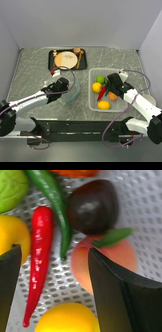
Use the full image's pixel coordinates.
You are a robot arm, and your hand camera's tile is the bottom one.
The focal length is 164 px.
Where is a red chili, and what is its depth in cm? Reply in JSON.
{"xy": [40, 245], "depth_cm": 22.0}
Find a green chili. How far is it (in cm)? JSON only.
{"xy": [48, 186], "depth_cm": 20.3}
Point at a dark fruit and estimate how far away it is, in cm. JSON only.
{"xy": [91, 206], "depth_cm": 16.7}
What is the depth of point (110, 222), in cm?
17.2
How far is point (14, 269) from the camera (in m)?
0.131
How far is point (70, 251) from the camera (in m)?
0.240
